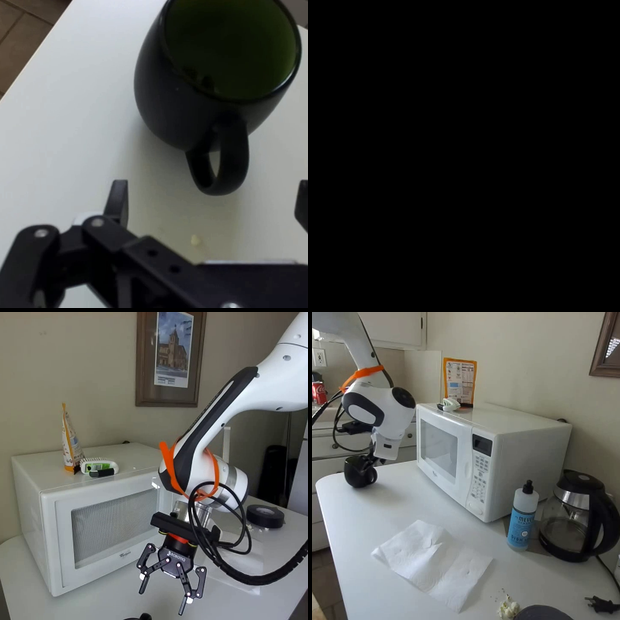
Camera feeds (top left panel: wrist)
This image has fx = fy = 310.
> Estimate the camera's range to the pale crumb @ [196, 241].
25.8 centimeters
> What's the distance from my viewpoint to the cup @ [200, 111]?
19.0 centimeters
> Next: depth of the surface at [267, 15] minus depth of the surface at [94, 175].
-5.6 centimeters
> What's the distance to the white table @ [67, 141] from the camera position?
26.4 centimeters
